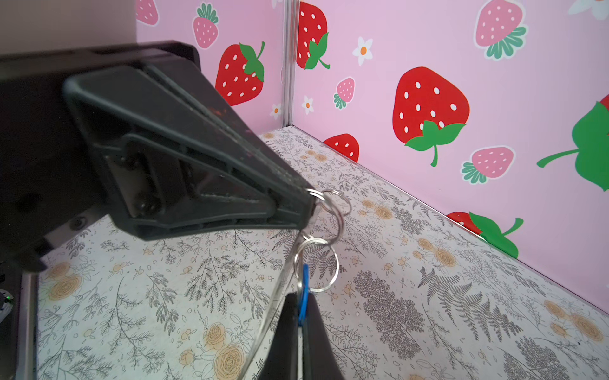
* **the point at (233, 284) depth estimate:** 362mm
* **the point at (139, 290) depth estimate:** 341mm
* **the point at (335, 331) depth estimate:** 321mm
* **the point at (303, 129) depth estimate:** 856mm
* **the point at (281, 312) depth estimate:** 80mm
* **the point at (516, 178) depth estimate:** 434mm
